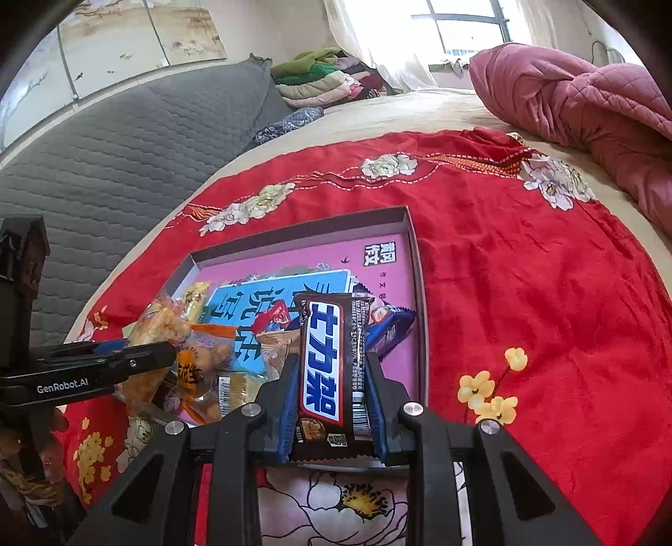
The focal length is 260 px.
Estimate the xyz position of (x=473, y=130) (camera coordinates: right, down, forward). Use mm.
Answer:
(235, -275, 321)

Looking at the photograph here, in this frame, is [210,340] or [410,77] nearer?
[210,340]

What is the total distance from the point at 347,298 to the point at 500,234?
178 millimetres

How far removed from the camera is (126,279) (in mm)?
401

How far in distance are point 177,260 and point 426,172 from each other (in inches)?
16.82

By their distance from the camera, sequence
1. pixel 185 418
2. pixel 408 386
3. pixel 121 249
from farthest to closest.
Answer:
pixel 121 249 → pixel 185 418 → pixel 408 386

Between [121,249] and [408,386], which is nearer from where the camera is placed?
[408,386]

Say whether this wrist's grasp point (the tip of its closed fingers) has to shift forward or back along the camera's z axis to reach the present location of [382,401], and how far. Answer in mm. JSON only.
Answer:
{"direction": "back", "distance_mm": 45}

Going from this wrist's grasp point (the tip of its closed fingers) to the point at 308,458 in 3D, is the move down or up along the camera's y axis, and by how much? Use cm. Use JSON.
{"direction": "down", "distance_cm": 3.7}

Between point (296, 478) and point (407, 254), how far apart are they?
0.659 ft

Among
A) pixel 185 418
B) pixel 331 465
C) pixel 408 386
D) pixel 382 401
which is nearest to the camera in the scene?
pixel 382 401

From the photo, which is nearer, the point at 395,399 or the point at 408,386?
the point at 395,399

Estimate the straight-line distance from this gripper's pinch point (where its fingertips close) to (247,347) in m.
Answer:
0.056

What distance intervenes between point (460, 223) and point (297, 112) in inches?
52.65

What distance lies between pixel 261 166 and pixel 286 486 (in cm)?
66.0

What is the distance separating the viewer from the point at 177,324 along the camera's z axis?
0.169 metres

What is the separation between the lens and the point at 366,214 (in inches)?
9.91

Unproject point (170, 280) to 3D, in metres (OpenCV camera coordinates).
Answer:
(-0.218, -0.018, 0.296)

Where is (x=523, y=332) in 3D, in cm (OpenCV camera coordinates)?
(12.8, 2.6, 13.7)

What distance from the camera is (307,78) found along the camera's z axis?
4.261 ft

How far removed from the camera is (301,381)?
10.3cm

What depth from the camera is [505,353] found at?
0.134 meters

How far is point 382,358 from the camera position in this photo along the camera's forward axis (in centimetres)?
16.0

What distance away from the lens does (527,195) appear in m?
0.232

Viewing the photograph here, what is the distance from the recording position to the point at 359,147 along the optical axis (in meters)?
0.485

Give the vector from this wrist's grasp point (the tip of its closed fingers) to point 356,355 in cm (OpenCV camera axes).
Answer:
(0.9, -1.0, -2.2)

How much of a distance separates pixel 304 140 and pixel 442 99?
662 millimetres
